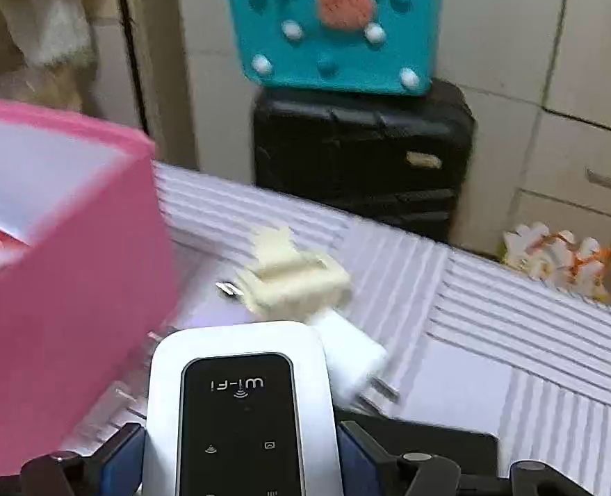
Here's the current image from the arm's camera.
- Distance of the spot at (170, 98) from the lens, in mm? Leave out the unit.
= 1175
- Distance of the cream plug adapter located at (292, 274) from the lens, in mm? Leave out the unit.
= 280
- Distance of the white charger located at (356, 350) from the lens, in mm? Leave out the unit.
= 252
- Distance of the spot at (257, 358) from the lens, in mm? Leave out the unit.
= 148
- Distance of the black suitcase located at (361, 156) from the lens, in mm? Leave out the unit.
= 822
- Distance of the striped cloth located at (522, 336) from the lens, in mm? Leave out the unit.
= 292
